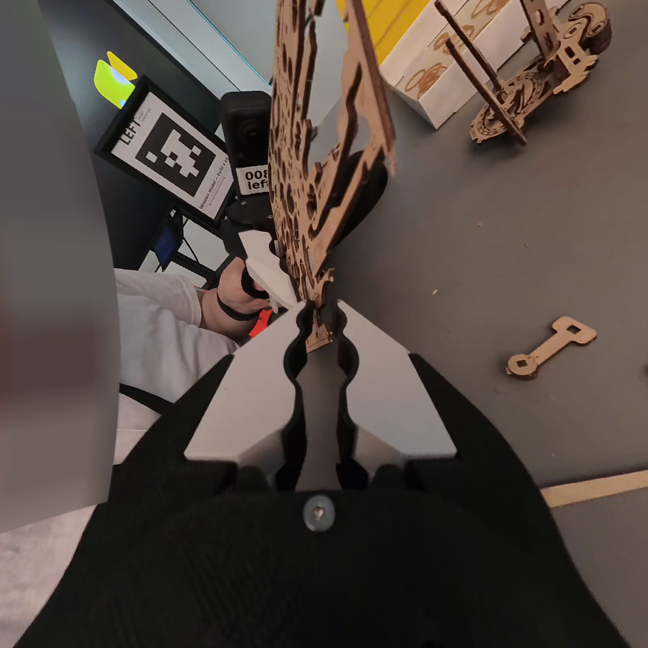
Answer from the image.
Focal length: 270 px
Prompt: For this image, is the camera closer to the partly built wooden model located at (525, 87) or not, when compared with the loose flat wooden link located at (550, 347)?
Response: No.

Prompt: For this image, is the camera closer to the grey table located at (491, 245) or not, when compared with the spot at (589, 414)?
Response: No.

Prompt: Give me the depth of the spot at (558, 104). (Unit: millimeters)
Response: 175 millimeters.

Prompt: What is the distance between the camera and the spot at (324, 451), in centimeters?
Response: 20 centimeters.

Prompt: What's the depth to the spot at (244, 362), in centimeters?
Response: 9 centimeters.

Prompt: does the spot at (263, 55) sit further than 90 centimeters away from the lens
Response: Yes.

